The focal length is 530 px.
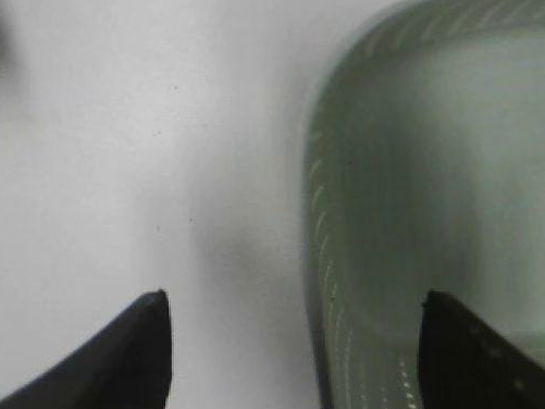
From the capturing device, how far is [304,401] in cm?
22.0

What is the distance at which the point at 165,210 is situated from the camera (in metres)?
0.199

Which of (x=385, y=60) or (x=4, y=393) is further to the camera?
(x=4, y=393)

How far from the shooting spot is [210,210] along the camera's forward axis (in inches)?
7.87

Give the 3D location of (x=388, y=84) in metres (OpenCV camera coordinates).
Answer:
(0.041, -0.043, 0.188)

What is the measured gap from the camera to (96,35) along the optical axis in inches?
7.26

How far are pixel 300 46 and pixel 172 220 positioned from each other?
0.079 m

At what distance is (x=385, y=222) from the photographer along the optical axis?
200mm

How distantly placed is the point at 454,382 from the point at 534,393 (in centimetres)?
2.1

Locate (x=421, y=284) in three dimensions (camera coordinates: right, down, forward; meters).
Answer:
(0.057, 0.031, 0.206)

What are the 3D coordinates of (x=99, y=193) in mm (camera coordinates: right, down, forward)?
(-63, -4, 197)

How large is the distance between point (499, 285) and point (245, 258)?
3.90 inches

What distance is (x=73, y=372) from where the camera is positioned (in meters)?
0.085

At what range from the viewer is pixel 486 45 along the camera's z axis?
0.185 metres

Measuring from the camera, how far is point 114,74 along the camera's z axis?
18.7 centimetres

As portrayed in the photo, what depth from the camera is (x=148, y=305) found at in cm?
10.8

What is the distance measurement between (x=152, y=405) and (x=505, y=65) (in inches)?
6.26

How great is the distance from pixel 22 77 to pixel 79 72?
0.020 metres

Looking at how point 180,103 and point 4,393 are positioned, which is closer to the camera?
point 180,103

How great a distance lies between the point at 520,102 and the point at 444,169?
0.115ft
